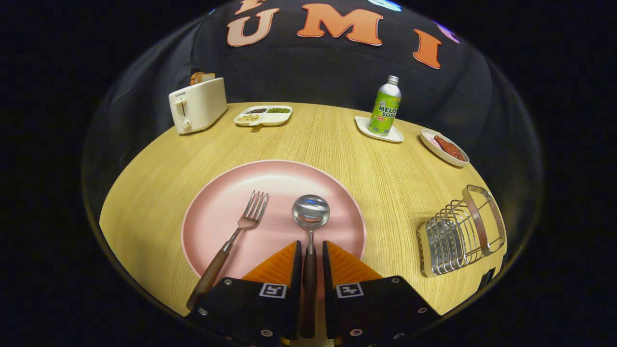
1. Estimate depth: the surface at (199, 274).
The surface at (199, 274) sits 3.6 in from the camera.
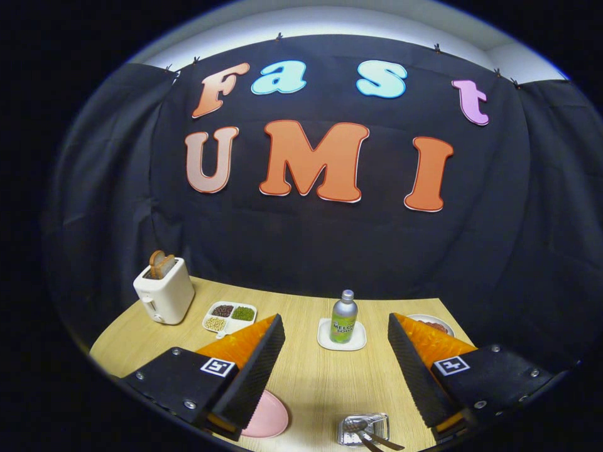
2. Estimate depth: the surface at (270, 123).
The surface at (270, 123) sits 24.6 in from the camera.
